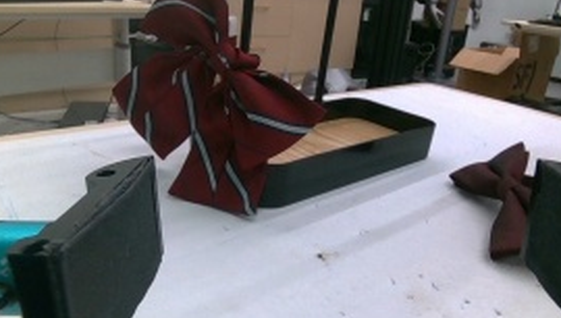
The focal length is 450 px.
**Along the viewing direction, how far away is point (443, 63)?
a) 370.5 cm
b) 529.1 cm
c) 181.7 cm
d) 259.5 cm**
a

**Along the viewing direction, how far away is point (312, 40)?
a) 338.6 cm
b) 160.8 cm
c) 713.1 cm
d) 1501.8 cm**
a

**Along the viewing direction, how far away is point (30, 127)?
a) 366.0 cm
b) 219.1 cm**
b

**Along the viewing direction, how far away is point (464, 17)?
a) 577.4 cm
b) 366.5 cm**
b

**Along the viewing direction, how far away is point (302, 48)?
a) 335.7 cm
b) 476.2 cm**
a

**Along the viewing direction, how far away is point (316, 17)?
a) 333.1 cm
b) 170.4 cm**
a

